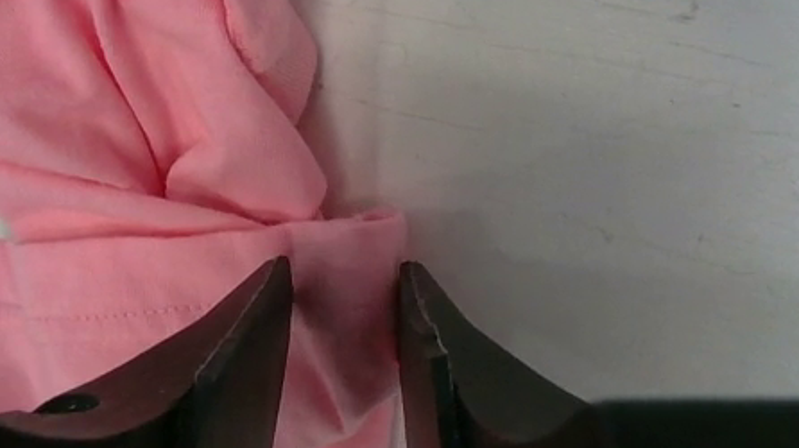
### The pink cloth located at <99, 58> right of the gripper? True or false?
False

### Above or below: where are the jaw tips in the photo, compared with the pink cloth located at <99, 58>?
Below

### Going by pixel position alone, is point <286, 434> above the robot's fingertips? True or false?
False

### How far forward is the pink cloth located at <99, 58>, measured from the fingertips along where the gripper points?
About 35 mm

